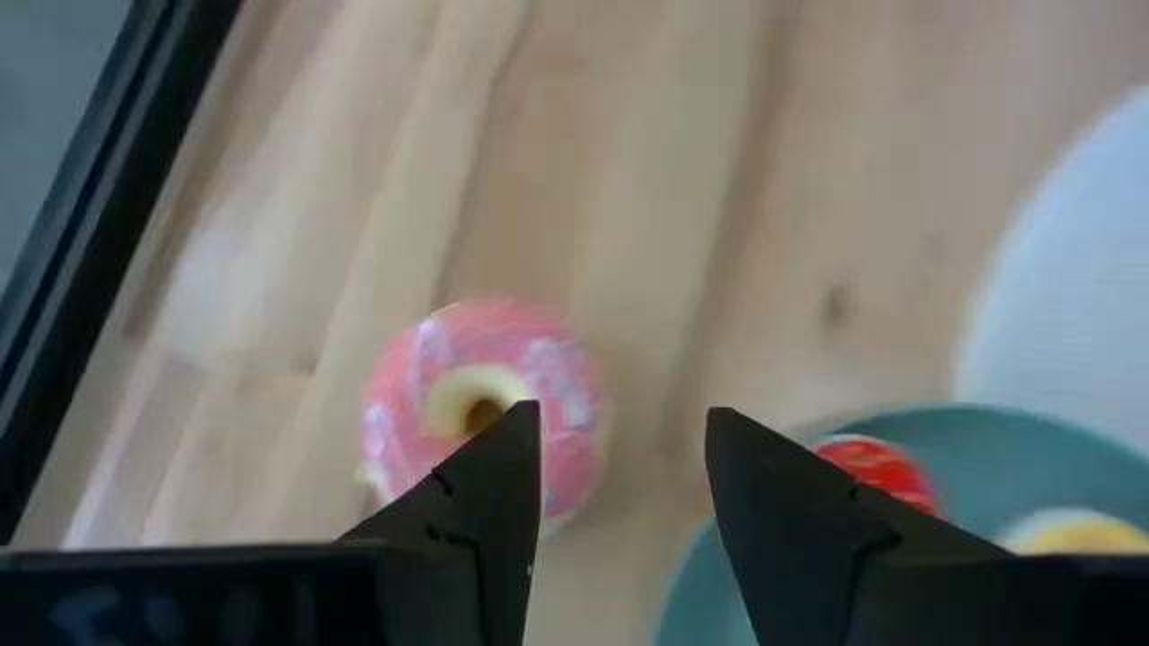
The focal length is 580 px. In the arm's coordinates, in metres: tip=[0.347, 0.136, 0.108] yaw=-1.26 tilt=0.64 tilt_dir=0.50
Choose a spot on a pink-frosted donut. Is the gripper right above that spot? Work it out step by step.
Pink-frosted donut: at (492, 352)
Going straight down, the gripper lands at: (649, 459)
Gap right in the picture ≈ -0.050 m
Gap up in the picture ≈ 0.034 m
Picture right, in the arm's axes = (cos(yaw), sin(yaw)) = (cos(-1.26), sin(-1.26)) = (0.306, -0.952)
Picture up, in the arm's axes = (-sin(yaw), cos(yaw)) = (0.952, 0.306)
Move = gap right × picture right + gap up × picture up = -0.050 × (0.306, -0.952) + 0.034 × (0.952, 0.306) = (0.017, 0.058) m
Goal = tip + move = (0.347, 0.136) + (0.017, 0.058) = (0.364, 0.194) m
Length of the move = √(0.017² + 0.058²) = 0.060 m
Lined up (within 0.02 m)? 0.060 ≥ 0.02, so no
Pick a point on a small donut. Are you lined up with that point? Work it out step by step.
Small donut: at (859, 454)
Going straight down, the gripper lands at: (649, 459)
Gap right in the picture ≈ 0.065 m
Gap up in the picture ≈ -0.001 m
Picture right, in the arm's axes = (cos(yaw), sin(yaw)) = (cos(-1.26), sin(-1.26)) = (0.306, -0.952)
Picture up, in the arm's axes = (-sin(yaw), cos(yaw)) = (0.952, 0.306)
Move = gap right × picture right + gap up × picture up = 0.065 × (0.306, -0.952) + (-0.001) × (0.952, 0.306) = (0.019, -0.062) m
Goal = tip + move = (0.347, 0.136) + (0.019, -0.062) = (0.366, 0.074) m
Length of the move = √(0.019² + (-0.062)²) = 0.065 m
Lined up (within 0.02 m)? 0.065 ≥ 0.02, so no
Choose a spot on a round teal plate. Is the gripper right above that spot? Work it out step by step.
Round teal plate: at (1015, 463)
Going straight down, the gripper lands at: (649, 459)
Gap right in the picture ≈ 0.118 m
Gap up in the picture ≈ -0.003 m
Picture right, in the arm's axes = (cos(yaw), sin(yaw)) = (cos(-1.26), sin(-1.26)) = (0.306, -0.952)
Picture up, in the arm's axes = (-sin(yaw), cos(yaw)) = (0.952, 0.306)
Move = gap right × picture right + gap up × picture up = 0.118 × (0.306, -0.952) + (-0.003) × (0.952, 0.306) = (0.033, -0.113) m
Goal = tip + move = (0.347, 0.136) + (0.033, -0.113) = (0.380, 0.023) m
Length of the move = √(0.033² + (-0.113)²) = 0.118 m
Lined up (within 0.02 m)? 0.118 ≥ 0.02, so no
